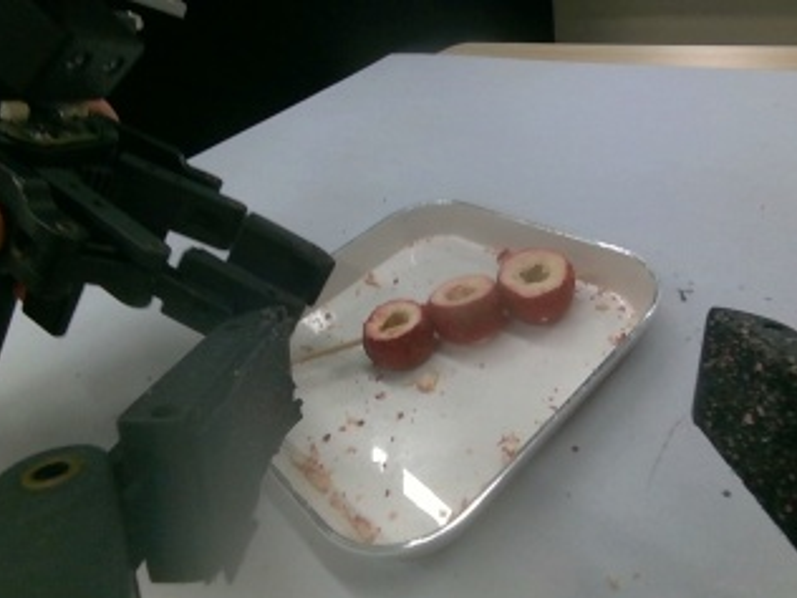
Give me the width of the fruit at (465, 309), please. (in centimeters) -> 2.7 centimeters
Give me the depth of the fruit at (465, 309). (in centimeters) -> It's roughly 20.7 centimeters from the lens.
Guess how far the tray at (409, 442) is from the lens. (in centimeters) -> Close to 18.9 centimeters.
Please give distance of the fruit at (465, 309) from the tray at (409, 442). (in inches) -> I get 2.1 inches.
